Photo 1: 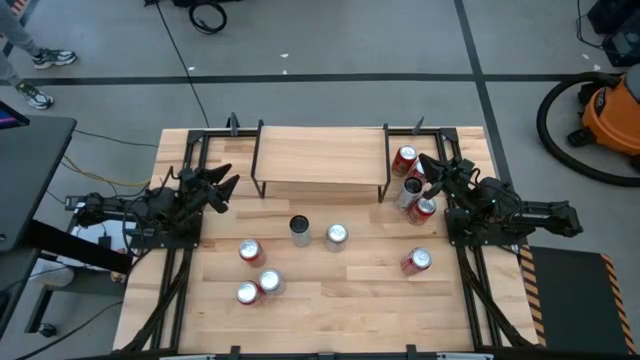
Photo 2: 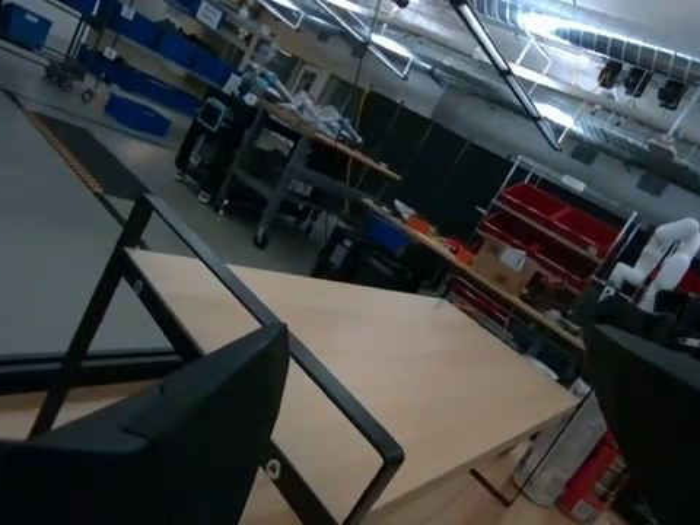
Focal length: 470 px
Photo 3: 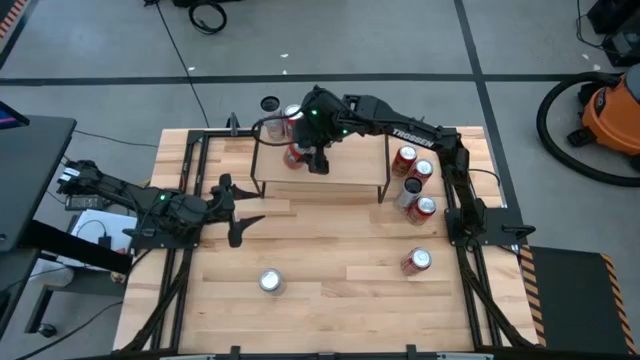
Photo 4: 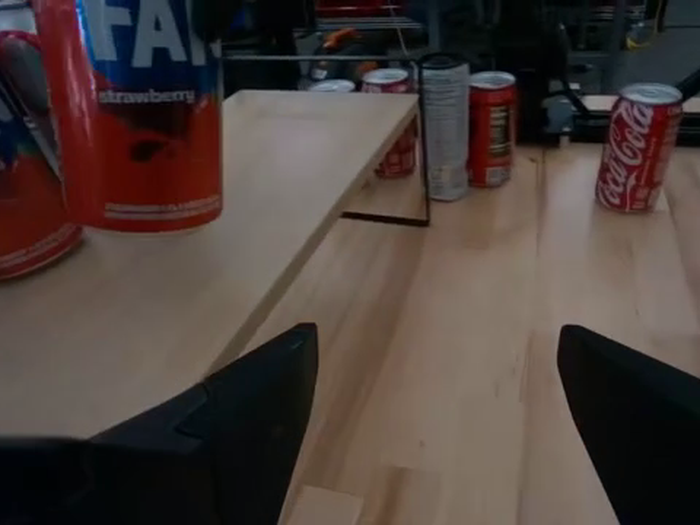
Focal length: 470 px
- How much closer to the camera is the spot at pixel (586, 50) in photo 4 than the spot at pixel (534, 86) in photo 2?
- 94cm
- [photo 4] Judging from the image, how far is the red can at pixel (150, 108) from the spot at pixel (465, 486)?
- ~27cm
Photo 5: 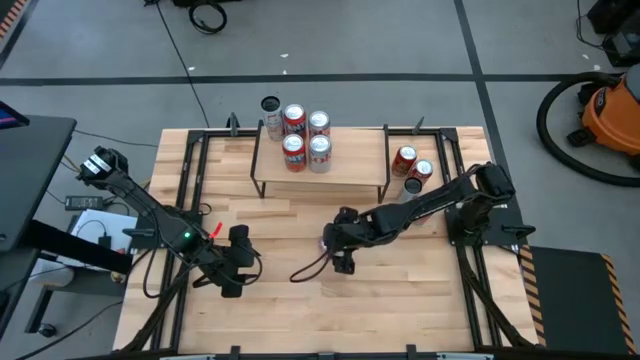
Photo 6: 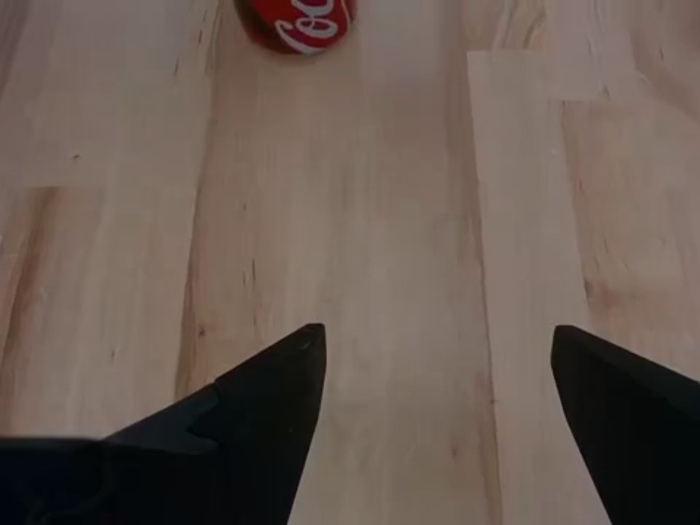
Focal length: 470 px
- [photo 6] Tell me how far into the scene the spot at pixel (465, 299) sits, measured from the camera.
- ~21cm
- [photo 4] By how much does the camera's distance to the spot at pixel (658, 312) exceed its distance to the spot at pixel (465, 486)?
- ~8cm
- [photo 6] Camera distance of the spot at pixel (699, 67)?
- ~24cm
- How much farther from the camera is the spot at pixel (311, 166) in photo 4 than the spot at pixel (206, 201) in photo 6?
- 10cm
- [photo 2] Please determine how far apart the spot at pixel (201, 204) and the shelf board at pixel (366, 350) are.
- ~369cm
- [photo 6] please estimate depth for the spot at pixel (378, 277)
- ~22cm
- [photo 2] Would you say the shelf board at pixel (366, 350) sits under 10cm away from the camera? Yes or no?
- no
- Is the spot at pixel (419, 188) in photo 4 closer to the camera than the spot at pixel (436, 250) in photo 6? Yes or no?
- no
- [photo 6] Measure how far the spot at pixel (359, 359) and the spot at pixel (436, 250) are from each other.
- ~6cm
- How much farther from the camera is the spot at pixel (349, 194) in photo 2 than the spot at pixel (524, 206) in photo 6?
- 342cm
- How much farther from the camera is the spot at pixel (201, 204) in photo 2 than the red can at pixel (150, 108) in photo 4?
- 360cm
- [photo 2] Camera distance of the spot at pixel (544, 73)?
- ~370cm
